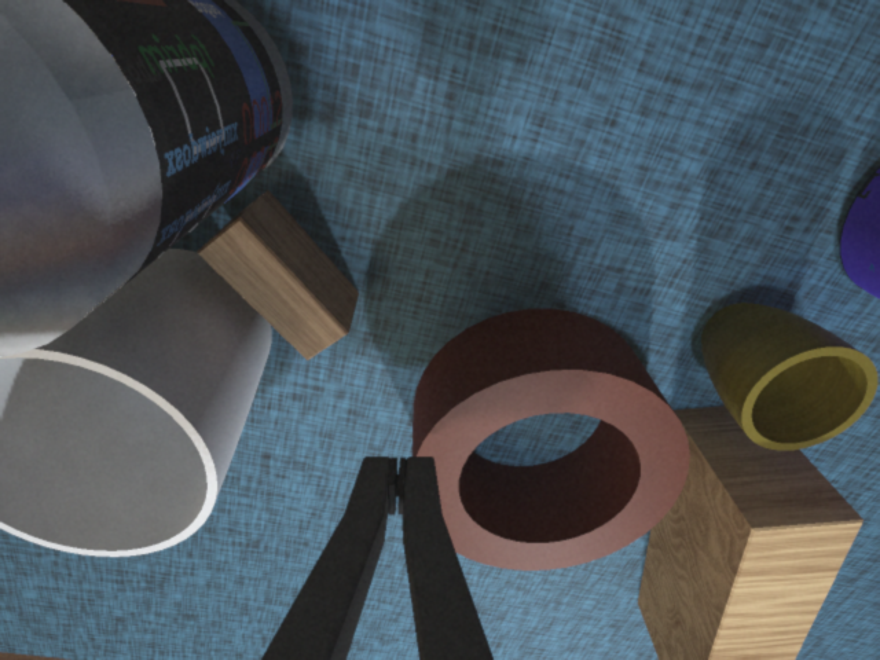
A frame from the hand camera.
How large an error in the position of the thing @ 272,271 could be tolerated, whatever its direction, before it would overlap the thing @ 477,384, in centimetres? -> 4.6 cm
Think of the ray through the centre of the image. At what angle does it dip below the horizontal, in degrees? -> 60 deg
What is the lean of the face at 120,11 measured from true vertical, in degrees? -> 0 deg
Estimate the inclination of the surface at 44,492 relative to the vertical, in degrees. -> 3 deg
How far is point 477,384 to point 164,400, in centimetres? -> 10.4 cm
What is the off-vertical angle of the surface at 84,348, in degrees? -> 2 deg
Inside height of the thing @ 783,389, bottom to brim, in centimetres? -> 4.8 cm
